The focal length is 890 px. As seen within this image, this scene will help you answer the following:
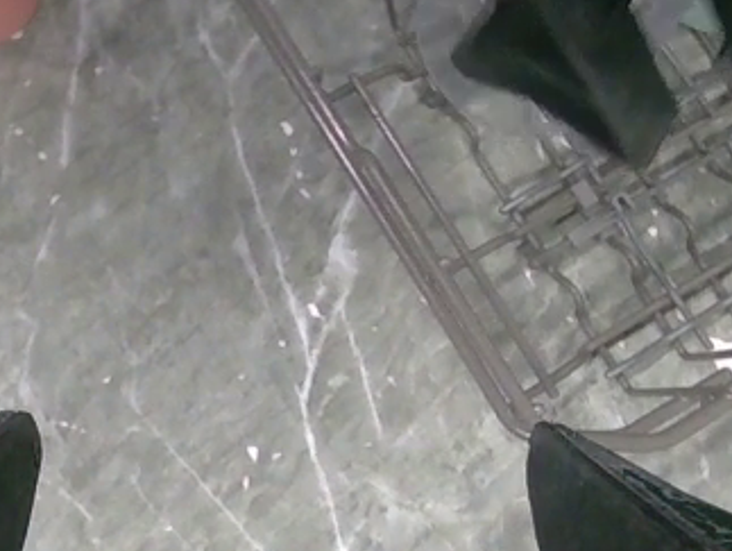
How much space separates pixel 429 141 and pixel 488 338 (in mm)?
92

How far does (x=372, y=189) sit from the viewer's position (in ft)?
1.31

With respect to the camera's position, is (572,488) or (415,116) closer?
(572,488)

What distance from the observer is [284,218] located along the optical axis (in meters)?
0.40

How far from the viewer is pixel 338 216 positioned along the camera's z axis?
397mm

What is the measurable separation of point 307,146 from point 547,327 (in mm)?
133

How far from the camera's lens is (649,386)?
1.302ft

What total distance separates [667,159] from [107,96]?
0.826ft

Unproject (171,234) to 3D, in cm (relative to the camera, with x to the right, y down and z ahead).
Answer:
(-8.7, -1.8, 39.0)

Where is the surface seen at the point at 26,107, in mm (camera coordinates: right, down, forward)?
(-154, -76, 394)

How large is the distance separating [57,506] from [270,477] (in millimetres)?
94

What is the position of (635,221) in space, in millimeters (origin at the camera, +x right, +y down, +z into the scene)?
(118, -24, 406)

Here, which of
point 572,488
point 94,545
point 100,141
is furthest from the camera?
point 100,141

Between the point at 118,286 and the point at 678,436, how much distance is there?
0.25 meters

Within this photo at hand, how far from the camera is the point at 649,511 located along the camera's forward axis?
4.23 inches

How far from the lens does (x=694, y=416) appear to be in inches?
14.99

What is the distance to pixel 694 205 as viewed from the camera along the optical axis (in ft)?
1.34

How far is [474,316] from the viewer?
0.40 meters

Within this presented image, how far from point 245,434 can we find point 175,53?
17.4cm

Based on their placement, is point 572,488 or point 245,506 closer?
point 572,488

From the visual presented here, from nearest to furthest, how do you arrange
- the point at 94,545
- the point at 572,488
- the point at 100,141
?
the point at 572,488 → the point at 94,545 → the point at 100,141

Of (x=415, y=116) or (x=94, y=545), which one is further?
(x=415, y=116)

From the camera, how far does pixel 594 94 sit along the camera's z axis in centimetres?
21.7
